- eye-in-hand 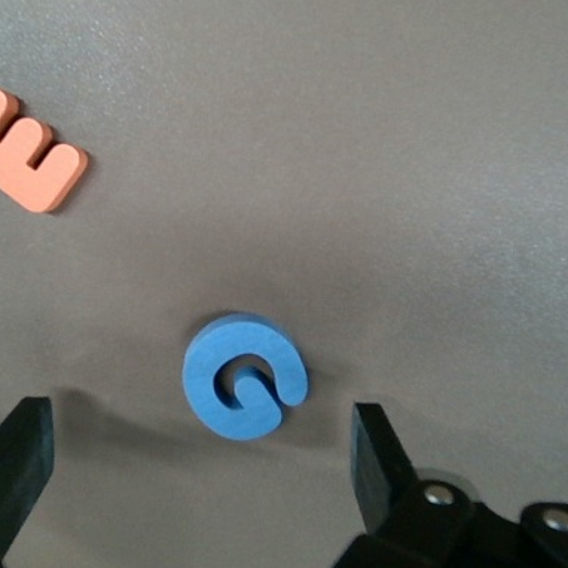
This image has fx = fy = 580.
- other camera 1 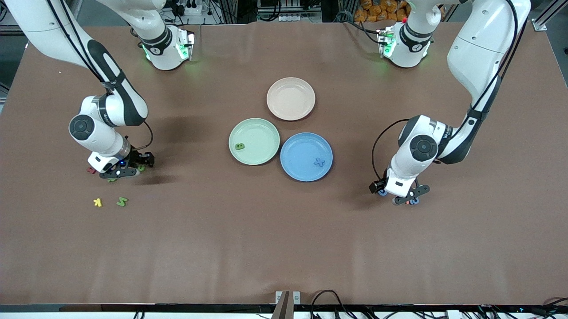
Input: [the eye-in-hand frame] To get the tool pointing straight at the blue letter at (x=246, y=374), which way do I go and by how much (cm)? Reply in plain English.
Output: The gripper is lined up with the blue letter at (x=246, y=374) once it moves 1.2 cm to the right and 2.2 cm up.
